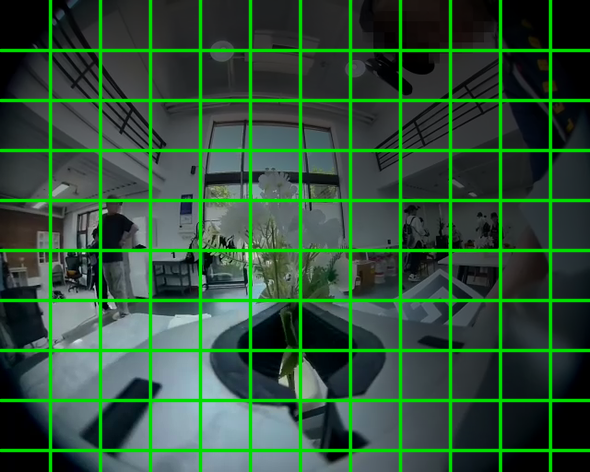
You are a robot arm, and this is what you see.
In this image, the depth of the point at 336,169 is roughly 3.1 metres.
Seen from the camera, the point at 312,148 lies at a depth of 3.1 metres.
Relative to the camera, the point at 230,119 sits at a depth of 2.7 metres.
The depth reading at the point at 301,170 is 3.0 metres.
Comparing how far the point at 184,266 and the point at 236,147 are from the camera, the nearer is the point at 184,266.
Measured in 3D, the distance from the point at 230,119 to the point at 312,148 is 2.2 metres.
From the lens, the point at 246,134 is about 2.8 metres away.
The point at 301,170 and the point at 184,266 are 3.2 metres apart.
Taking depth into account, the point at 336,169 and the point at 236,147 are 2.4 metres apart.
